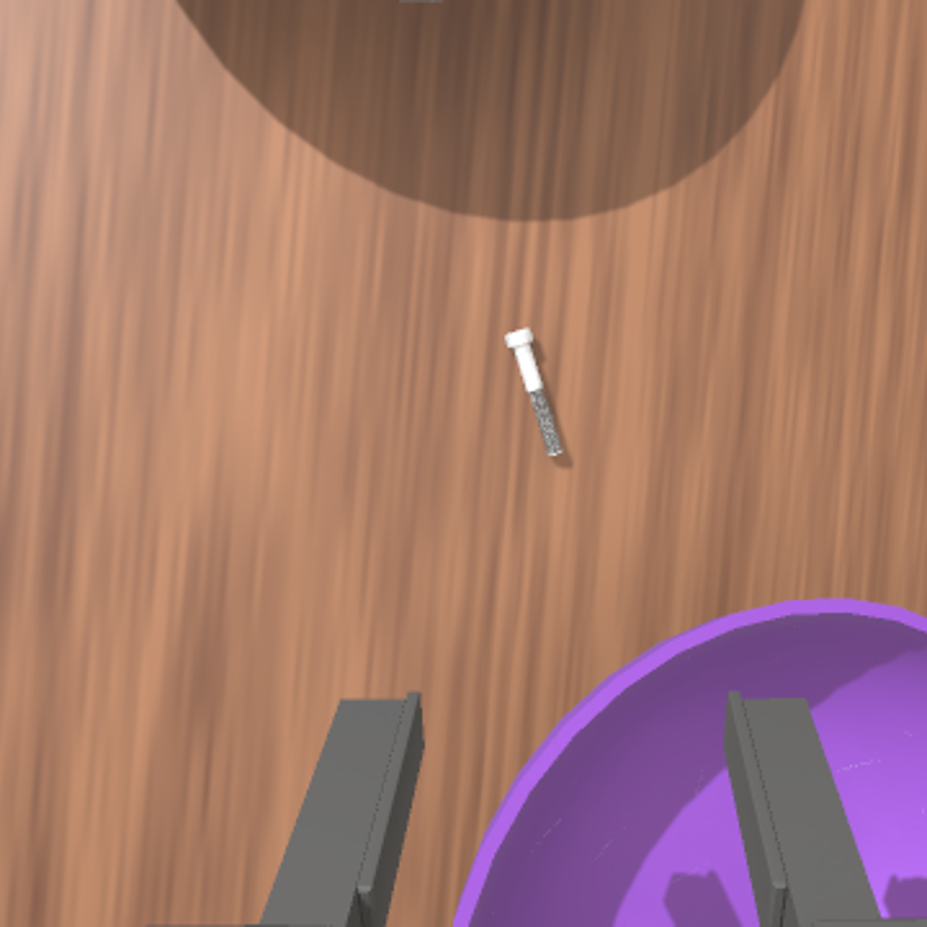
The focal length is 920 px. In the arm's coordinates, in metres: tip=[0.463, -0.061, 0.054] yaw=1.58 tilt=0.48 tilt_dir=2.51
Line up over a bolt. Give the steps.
Bolt: at (534, 387)
Spot straight below the gripper: (447, 586)
Error right in the picture ≈ 0.018 m
Error up in the picture ≈ 0.046 m
Picture right, in the arm's axes = (cos(yaw), sin(yaw)) = (cos(1.58), sin(1.58)) = (-0.009, 1.000)
Picture up, in the arm's axes = (-sin(yaw), cos(yaw)) = (-1.000, -0.009)
Move = error right · picture right + error up · picture up = 0.018 · (-0.009, 1.000) + 0.046 · (-1.000, -0.009) = (-0.046, 0.018) m
Goal = tip + move = (0.463, -0.061) + (-0.046, 0.018) = (0.417, -0.043) m
Distance to move = √((-0.046)² + 0.018²) = 0.049 m
Already lined up (within 0.02 m)? 0.049 ≥ 0.02, so no
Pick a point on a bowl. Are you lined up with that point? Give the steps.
Bowl: at (894, 748)
Spot straight below the gripper: (447, 586)
Error right in the picture ≈ 0.113 m
Error up in the picture ≈ -0.045 m
Picture right, in the arm's axes = (cos(yaw), sin(yaw)) = (cos(1.58), sin(1.58)) = (-0.009, 1.000)
Picture up, in the arm's axes = (-sin(yaw), cos(yaw)) = (-1.000, -0.009)
Move = error right · picture right + error up · picture up = 0.113 · (-0.009, 1.000) + (-0.045) · (-1.000, -0.009) = (0.044, 0.113) m
Goal = tip + move = (0.463, -0.061) + (0.044, 0.113) = (0.507, 0.052) m
Distance to move = √(0.044² + 0.113²) = 0.121 m
Lined up (within 0.02 m)? 0.121 ≥ 0.02, so no
